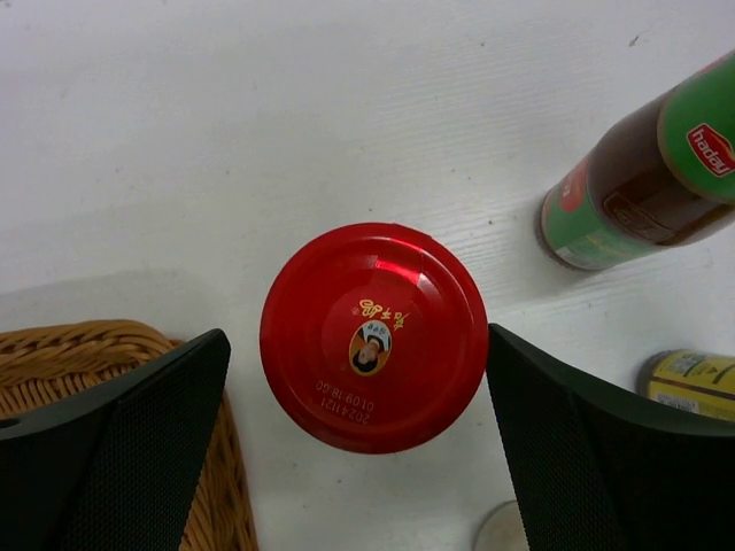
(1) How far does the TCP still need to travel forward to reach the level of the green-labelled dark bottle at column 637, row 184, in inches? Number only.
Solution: 1.4
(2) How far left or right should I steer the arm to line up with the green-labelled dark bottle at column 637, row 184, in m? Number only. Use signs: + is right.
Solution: 0.093
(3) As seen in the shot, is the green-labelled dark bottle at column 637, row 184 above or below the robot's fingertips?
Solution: above
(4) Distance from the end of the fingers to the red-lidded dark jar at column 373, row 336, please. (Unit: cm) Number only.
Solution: 2.3
